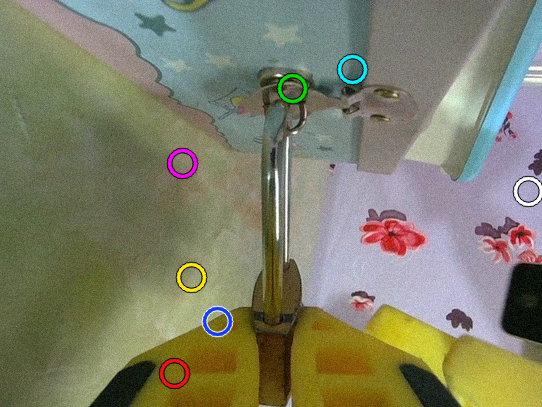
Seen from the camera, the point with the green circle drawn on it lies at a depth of 0.070 m.
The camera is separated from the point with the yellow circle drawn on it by 0.138 m.
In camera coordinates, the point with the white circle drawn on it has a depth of 0.610 m.
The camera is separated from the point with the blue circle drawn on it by 0.082 m.
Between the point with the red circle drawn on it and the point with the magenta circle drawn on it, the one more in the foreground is the point with the red circle drawn on it.
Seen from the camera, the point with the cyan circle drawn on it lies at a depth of 0.063 m.
